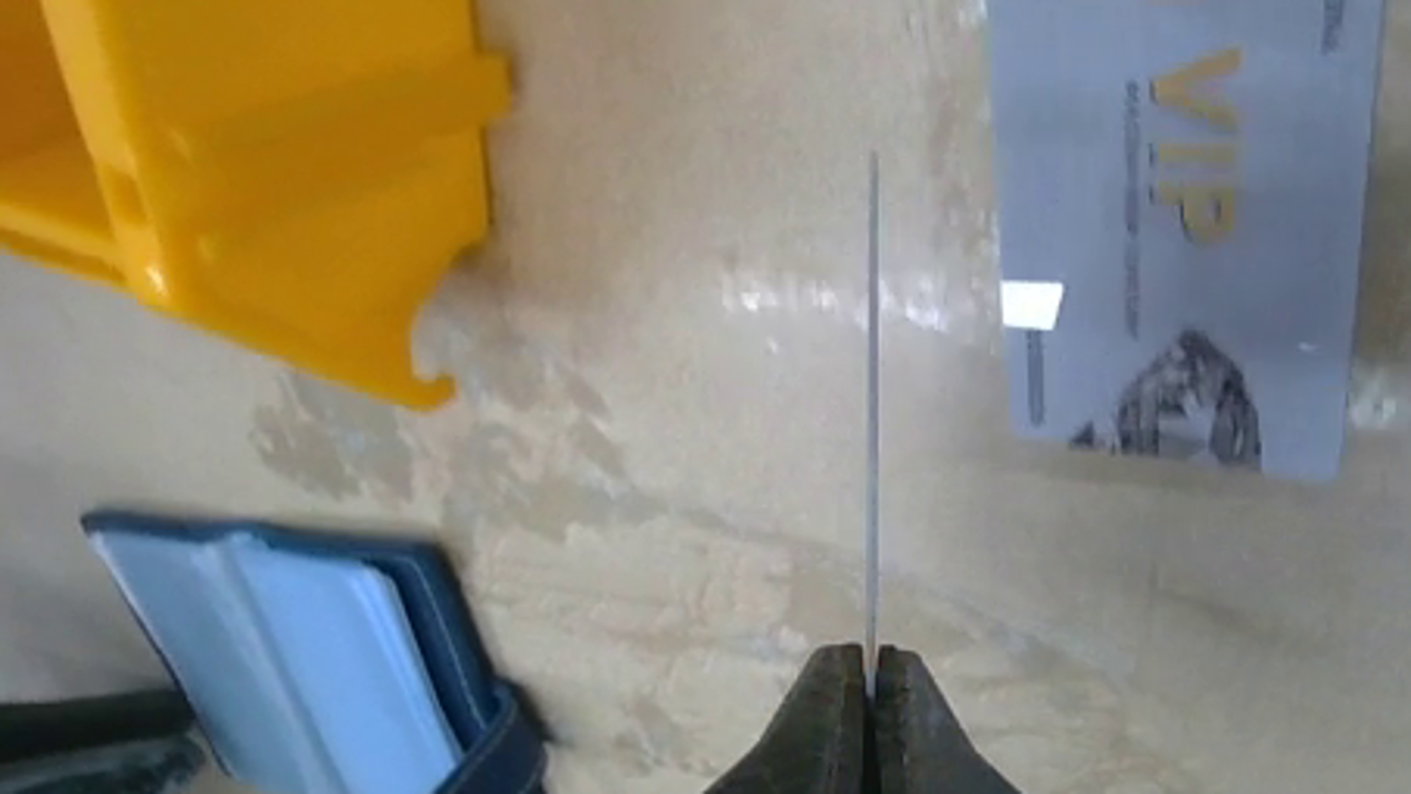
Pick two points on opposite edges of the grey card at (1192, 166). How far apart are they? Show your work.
Physical size ≈ 5.2 cm
Edge pixels: (998, 166), (1365, 166)
Apparent size = 1365 − 998 = 367 px
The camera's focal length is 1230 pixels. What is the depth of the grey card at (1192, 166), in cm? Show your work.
Depth = focal length × physical size ÷ apparent size = 1230 × 5.2 ÷ 367 = 17.4 cm
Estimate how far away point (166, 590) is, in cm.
35.8
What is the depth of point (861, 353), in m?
0.21
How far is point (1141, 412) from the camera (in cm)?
19.5
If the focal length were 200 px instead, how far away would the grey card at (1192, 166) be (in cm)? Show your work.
Depth = focal length × physical size ÷ apparent size = 200 × 5.2 ÷ 367 = 2.8 cm
